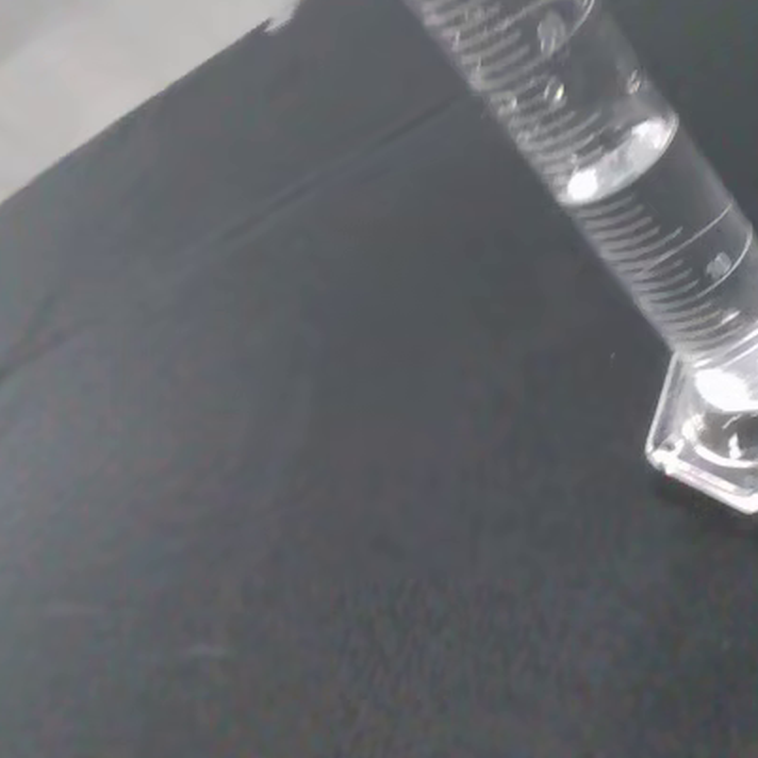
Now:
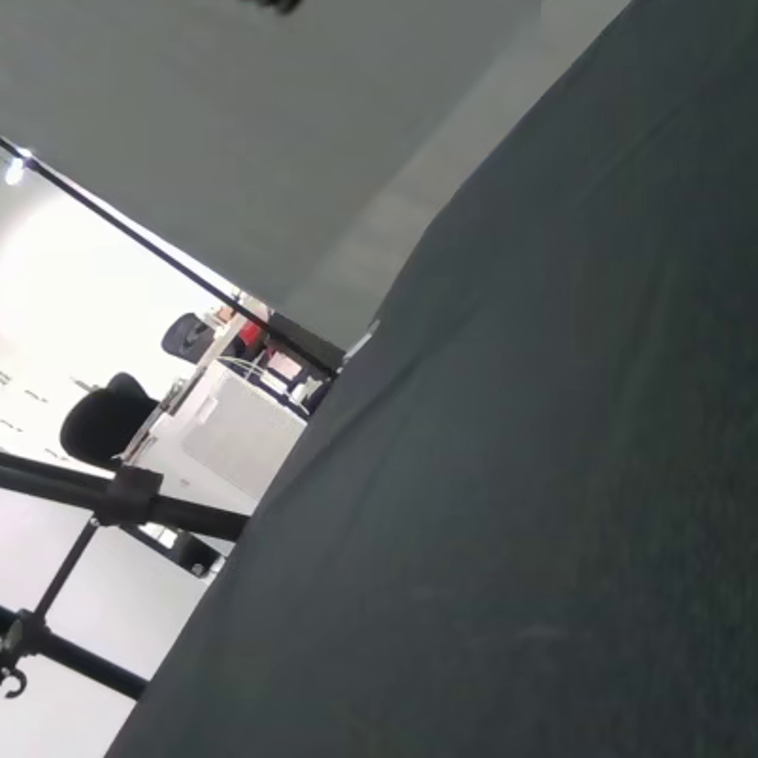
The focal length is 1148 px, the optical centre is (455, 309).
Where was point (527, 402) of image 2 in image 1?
[160, 439]
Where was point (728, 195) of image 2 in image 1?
[360, 287]
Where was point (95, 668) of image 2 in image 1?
out of view
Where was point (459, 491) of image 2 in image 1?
[87, 515]
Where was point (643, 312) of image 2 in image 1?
[283, 376]
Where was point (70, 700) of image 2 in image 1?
out of view
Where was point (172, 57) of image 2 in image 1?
out of view
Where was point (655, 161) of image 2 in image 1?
[281, 229]
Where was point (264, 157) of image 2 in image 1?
out of view
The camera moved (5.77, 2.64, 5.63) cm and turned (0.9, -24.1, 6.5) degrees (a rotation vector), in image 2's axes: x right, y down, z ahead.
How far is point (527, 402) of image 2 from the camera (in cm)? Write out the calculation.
Same point in image 1: (160, 439)
Lens distortion: small
Corrected for the turn = (160, 439) rotated by (-0.9, 24.1, -6.5) degrees = (667, 460)
Parallax in x = 667 - 527 = 140 px
Pixels from centre = 667 - 455 = 212 px
Depth = (focal length * move right - pixels from centre * move ahead) / parallax = (1148 * 5.77 - 212 * 5.63) / 140 = (6623.96 - 1193.56) / 140 = 5430.4 / 140 = 38.8 cm
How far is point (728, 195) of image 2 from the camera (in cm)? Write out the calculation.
Same point in image 1: (360, 287)
Lens distortion: small
Corrected for the turn = (360, 287) rotated by (-0.9, 24.1, -6.5) degrees = (856, 287)
Parallax in x = 856 - 728 = 128 px
Pixels from centre = 856 - 455 = 401 px
Depth = (focal length * move right - pixels from centre * move ahead) / parallax = (1148 * 5.77 - 401 * 5.63) / 128 = (6623.96 - 2257.63) / 128 = 4366.33 / 128 = 34.1 cm
